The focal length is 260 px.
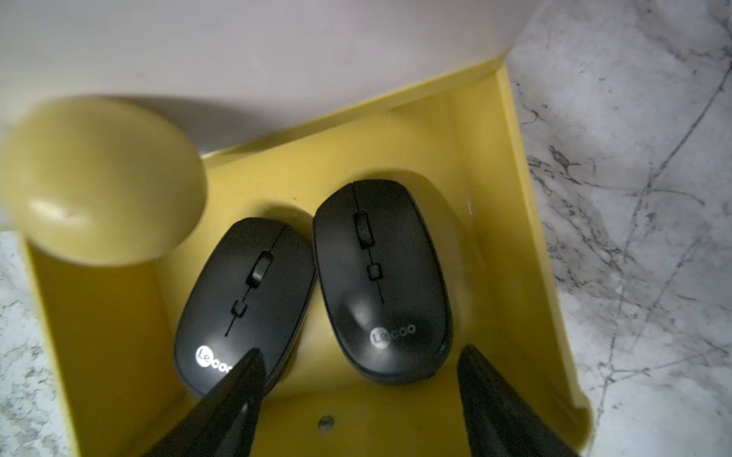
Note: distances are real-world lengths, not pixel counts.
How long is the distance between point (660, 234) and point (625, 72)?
0.080 m

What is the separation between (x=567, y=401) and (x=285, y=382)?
13.5cm

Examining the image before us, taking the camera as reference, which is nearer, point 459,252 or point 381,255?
point 381,255

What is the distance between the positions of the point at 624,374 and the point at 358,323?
0.475ft

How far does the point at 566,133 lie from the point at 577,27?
5.2cm

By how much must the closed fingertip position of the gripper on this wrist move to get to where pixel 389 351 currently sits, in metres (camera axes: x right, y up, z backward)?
(0.014, -0.003, -0.019)

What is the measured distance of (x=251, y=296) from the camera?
0.128 metres

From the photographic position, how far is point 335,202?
12.8cm

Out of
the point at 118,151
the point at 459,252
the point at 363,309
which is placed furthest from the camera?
the point at 459,252

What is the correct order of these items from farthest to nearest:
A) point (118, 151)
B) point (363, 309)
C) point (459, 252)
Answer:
point (459, 252), point (363, 309), point (118, 151)

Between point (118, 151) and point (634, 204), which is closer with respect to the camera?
point (118, 151)

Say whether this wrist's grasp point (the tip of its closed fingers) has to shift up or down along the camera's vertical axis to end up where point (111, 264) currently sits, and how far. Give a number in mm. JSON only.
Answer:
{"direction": "up", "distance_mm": 42}

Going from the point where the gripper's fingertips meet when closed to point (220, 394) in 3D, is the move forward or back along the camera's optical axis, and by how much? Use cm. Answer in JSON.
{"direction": "back", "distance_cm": 2.2}

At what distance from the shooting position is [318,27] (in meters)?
0.049

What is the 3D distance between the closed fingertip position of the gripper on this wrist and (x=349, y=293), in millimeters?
32

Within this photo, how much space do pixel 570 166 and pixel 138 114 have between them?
0.180 metres

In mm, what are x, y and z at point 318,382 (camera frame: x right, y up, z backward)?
(-23, -87, -150)

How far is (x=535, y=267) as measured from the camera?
3.66 inches

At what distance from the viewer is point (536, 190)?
13.8 centimetres

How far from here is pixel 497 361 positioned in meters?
0.133

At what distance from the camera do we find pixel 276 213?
15.1 cm

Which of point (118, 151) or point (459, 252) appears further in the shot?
point (459, 252)

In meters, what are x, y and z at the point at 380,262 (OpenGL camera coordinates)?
(0.011, -0.017, -0.119)

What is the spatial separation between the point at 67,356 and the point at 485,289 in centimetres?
19.5

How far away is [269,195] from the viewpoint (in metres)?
0.152

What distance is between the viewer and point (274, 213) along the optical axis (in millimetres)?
151

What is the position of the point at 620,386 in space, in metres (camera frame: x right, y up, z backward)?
(0.139, -0.081, -0.135)
